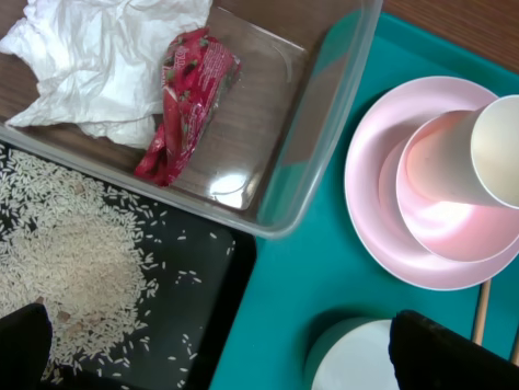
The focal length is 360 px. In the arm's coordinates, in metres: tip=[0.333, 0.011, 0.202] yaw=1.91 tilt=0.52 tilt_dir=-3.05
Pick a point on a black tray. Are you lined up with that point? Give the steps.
Black tray: at (210, 273)
Where the gripper would land: (187, 248)
Error right in the image ≈ 0.020 m
Error up in the image ≈ -0.021 m
Image right, in the arm's axes = (cos(yaw), sin(yaw)) = (cos(1.91), sin(1.91)) = (-0.333, 0.943)
Image up, in the arm's axes = (-sin(yaw), cos(yaw)) = (-0.943, -0.333)
Move = error right × image right + error up × image up = 0.020 × (-0.333, 0.943) + (-0.021) × (-0.943, -0.333) = (0.013, 0.026) m
Goal = tip + move = (0.333, 0.011) + (0.013, 0.026) = (0.346, 0.037) m
Length of the move = √(0.013² + 0.026²) = 0.029 m
Lined up (within 0.02 m)? 0.029 ≥ 0.02, so no
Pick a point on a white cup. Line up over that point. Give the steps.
White cup: at (500, 153)
Where the gripper would land: (187, 248)
Error right in the image ≈ 0.228 m
Error up in the image ≈ 0.075 m
Image right, in the arm's axes = (cos(yaw), sin(yaw)) = (cos(1.91), sin(1.91)) = (-0.333, 0.943)
Image up, in the arm's axes = (-sin(yaw), cos(yaw)) = (-0.943, -0.333)
Move = error right × image right + error up × image up = 0.228 × (-0.333, 0.943) + 0.075 × (-0.943, -0.333) = (-0.147, 0.190) m
Goal = tip + move = (0.333, 0.011) + (-0.147, 0.190) = (0.186, 0.201) m
Length of the move = √((-0.147)² + 0.190²) = 0.240 m
Lined up already (within 0.02 m)? 0.240 ≥ 0.02, so no
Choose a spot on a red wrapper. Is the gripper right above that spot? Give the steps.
Red wrapper: at (189, 104)
Where the gripper would land: (187, 248)
Error right in the image ≈ -0.001 m
Error up in the image ≈ 0.105 m
Image right, in the arm's axes = (cos(yaw), sin(yaw)) = (cos(1.91), sin(1.91)) = (-0.333, 0.943)
Image up, in the arm's axes = (-sin(yaw), cos(yaw)) = (-0.943, -0.333)
Move = error right × image right + error up × image up = -0.001 × (-0.333, 0.943) + 0.105 × (-0.943, -0.333) = (-0.099, -0.036) m
Goal = tip + move = (0.333, 0.011) + (-0.099, -0.036) = (0.234, -0.025) m
Length of the move = √((-0.099)² + (-0.036)²) = 0.105 m
Lined up (within 0.02 m)? 0.105 ≥ 0.02, so no
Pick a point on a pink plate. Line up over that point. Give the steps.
Pink plate: at (385, 208)
Where the gripper would land: (187, 248)
Error right in the image ≈ 0.172 m
Error up in the image ≈ 0.035 m
Image right, in the arm's axes = (cos(yaw), sin(yaw)) = (cos(1.91), sin(1.91)) = (-0.333, 0.943)
Image up, in the arm's axes = (-sin(yaw), cos(yaw)) = (-0.943, -0.333)
Move = error right × image right + error up × image up = 0.172 × (-0.333, 0.943) + 0.035 × (-0.943, -0.333) = (-0.090, 0.151) m
Goal = tip + move = (0.333, 0.011) + (-0.090, 0.151) = (0.243, 0.162) m
Length of the move = √((-0.090)² + 0.151²) = 0.176 m
Lined up already (within 0.02 m)? 0.176 ≥ 0.02, so no
